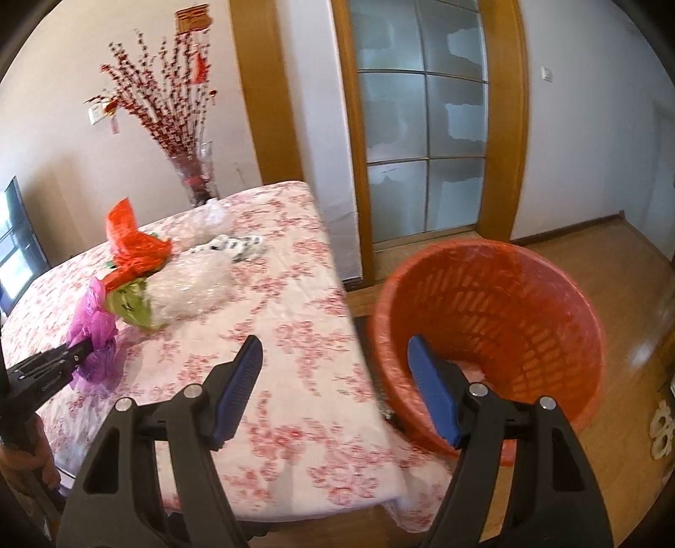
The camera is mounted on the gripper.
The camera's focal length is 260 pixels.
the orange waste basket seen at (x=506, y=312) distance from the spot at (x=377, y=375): 26.3 cm.
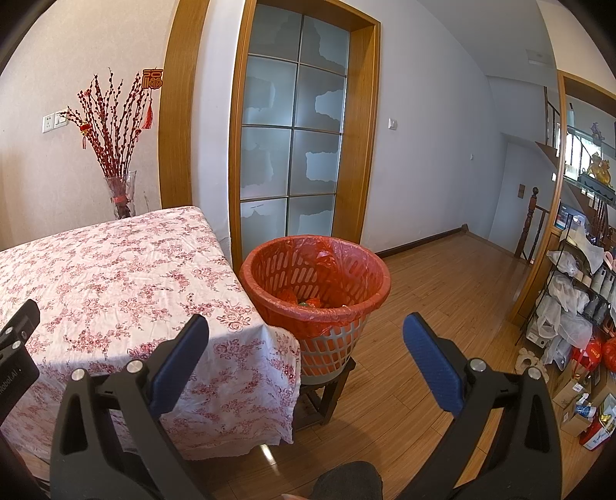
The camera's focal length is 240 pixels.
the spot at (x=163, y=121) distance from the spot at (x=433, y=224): 286.1 cm.
